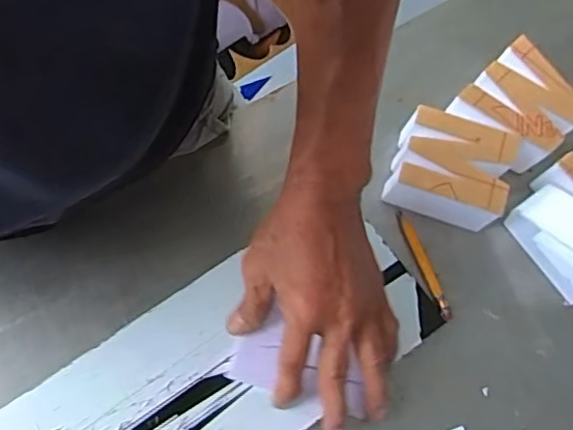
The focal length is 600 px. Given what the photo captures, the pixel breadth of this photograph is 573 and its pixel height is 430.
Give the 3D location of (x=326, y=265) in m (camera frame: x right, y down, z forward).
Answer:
(0.025, 0.034, 0.395)

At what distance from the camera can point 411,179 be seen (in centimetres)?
47.7

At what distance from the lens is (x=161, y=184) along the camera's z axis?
569mm

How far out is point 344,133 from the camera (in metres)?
0.387

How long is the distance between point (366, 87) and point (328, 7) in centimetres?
5.3

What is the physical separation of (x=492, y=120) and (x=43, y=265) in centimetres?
37.6

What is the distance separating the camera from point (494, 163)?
49.3 cm

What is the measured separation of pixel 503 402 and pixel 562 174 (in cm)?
18.3

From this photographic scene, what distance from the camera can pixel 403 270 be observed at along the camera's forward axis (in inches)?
19.30

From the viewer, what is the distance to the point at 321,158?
15.34 inches

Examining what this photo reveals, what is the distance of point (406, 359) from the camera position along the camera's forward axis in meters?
0.471

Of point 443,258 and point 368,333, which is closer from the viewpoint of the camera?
point 368,333

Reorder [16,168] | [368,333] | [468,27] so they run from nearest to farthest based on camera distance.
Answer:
[16,168]
[368,333]
[468,27]

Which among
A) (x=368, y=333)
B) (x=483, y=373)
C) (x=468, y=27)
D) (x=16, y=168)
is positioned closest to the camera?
(x=16, y=168)

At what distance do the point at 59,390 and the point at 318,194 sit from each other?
237 millimetres

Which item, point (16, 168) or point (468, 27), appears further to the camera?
point (468, 27)

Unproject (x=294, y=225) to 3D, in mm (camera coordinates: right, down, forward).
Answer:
(4, 7, 396)

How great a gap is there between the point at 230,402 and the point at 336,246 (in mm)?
145

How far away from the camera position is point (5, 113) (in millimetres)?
267

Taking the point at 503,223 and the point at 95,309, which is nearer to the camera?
the point at 95,309

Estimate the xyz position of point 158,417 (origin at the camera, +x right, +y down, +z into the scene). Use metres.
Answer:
(-0.095, 0.150, 0.424)

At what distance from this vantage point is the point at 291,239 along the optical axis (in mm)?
396

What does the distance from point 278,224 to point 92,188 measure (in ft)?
0.417
